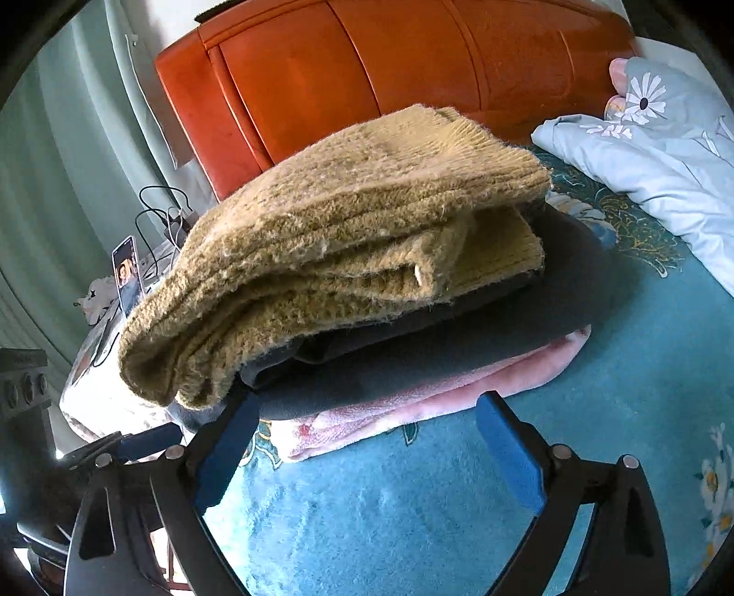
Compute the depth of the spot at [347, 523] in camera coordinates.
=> About 0.183 m from the camera.
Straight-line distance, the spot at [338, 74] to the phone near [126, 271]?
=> Approximately 0.569 m.
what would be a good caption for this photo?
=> a robot gripper reaches toward a stack of folded clothes on a bed.
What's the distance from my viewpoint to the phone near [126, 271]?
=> I'd say 0.379 m.
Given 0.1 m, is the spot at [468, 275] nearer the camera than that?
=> No
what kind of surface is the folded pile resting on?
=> a blue patterned bed cover
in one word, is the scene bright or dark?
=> bright
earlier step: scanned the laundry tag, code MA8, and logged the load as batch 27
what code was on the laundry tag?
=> MA8
